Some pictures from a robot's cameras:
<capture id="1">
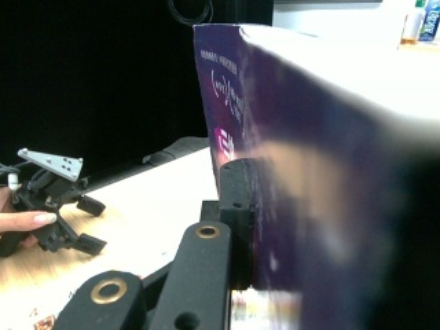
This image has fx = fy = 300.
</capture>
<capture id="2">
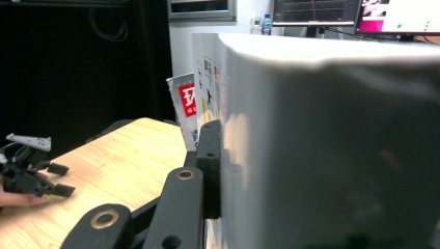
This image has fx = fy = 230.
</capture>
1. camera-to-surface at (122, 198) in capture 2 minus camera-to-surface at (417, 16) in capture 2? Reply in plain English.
Something like -0.87 metres.
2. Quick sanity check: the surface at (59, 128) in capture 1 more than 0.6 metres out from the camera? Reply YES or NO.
YES.
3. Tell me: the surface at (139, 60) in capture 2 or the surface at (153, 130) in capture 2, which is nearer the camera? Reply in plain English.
The surface at (153, 130) in capture 2 is closest.
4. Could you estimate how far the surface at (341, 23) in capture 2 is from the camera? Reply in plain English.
1.60 metres, roughly.
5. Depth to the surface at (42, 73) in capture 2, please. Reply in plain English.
Around 1.31 metres.
